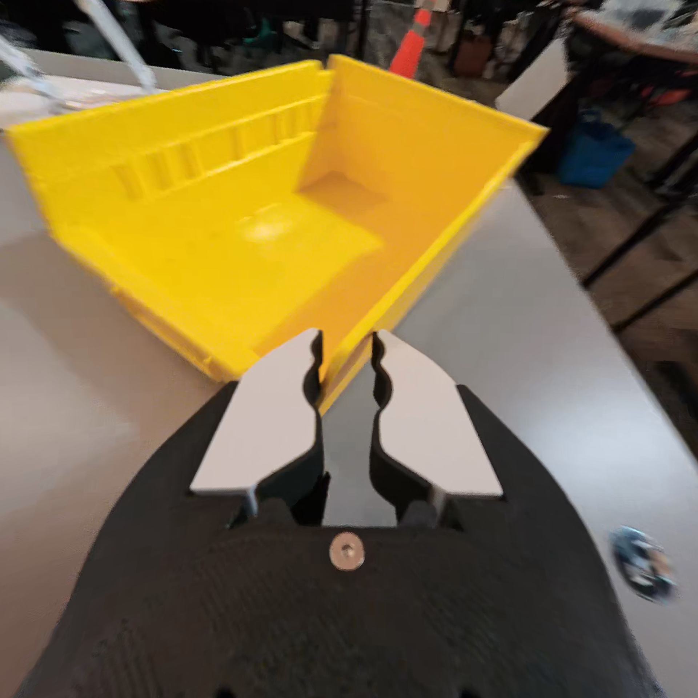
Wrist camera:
depth to point (50,620): 5 in.
depth reading for point (55,395): 7 in.
viewer distance to point (638,98): 128 in.
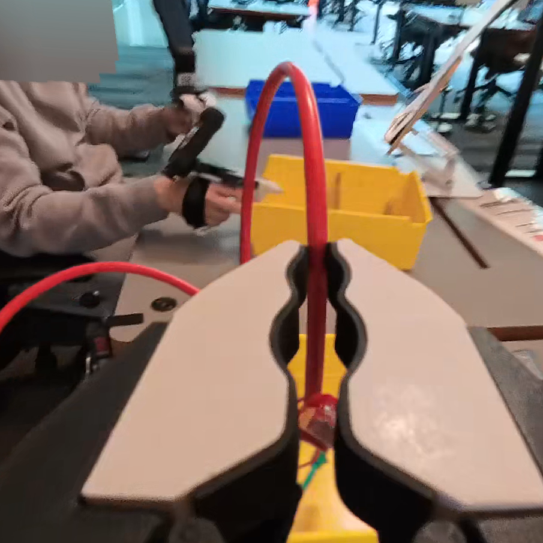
depth to point (360,296): 4 in.
depth reading for point (155,310): 27 in.
viewer distance to point (491,338): 4 in.
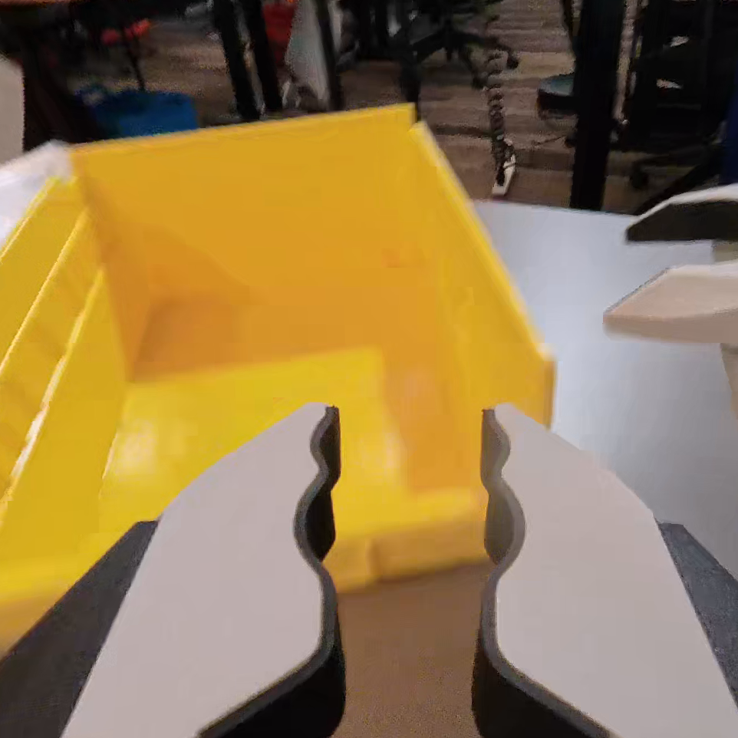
depth to point (370,592): 10 in.
depth reading for point (291,245): 17 in.
viewer distance to point (57,637): 3 in.
